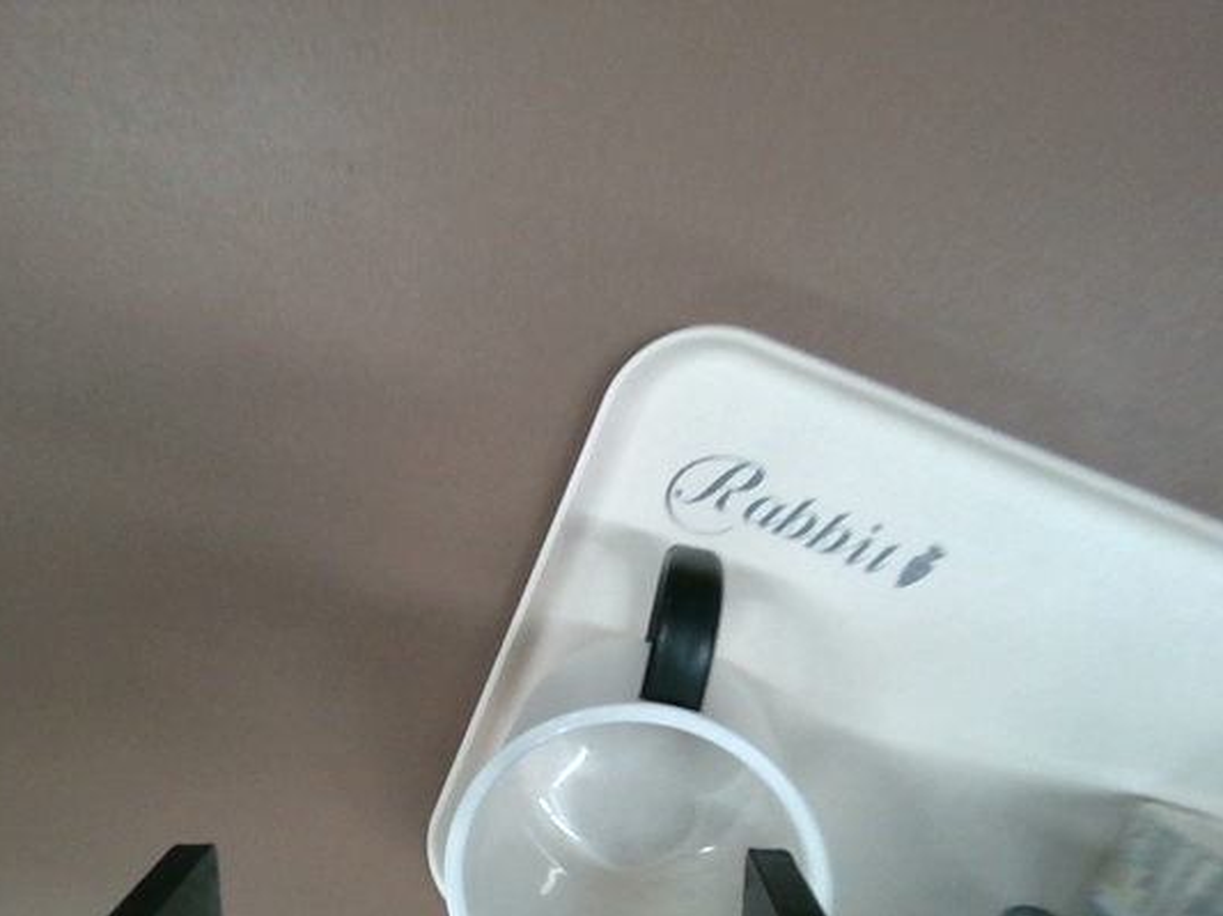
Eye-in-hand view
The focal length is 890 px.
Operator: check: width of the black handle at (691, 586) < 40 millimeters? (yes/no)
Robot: Yes
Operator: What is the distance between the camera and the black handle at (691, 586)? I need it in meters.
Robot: 0.22 meters
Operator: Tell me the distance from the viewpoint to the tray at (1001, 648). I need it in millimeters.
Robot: 277 millimeters
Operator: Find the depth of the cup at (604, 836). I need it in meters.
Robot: 0.31 meters
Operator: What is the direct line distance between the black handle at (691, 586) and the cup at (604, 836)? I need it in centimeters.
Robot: 12 centimeters
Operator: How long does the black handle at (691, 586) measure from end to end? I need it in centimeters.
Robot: 4 centimeters
